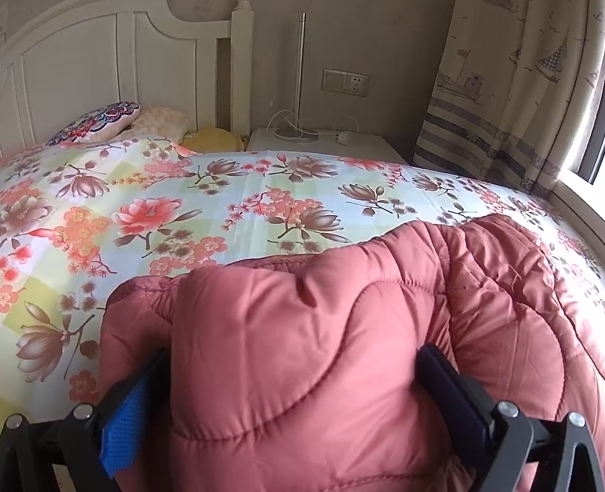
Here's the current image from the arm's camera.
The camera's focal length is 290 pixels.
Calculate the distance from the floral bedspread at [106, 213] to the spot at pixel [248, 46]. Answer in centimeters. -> Somewhere around 82.0 centimeters.
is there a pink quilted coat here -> Yep.
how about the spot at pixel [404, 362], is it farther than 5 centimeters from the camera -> Yep.
